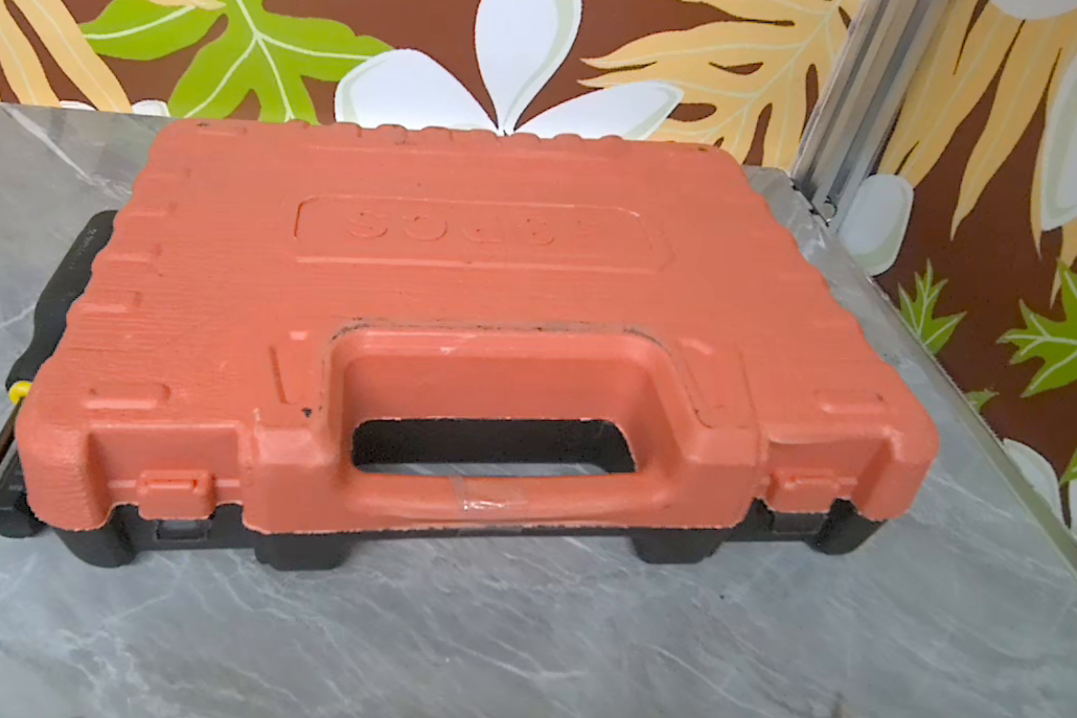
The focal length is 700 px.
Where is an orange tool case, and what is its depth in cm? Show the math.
Location: (359, 299)
Edge pixels: (61, 341), (875, 355)
Span in pixels = sqrt((875 - 61)**2 + (355 - 341)**2) = 814 px
Real span ~ 25.7 cm
Distance = focal length * real span / span in pixels = 700 * 25.7 / 814 = 22.1 cm
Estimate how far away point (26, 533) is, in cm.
21.8
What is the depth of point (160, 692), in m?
0.193
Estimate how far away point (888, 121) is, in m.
0.457
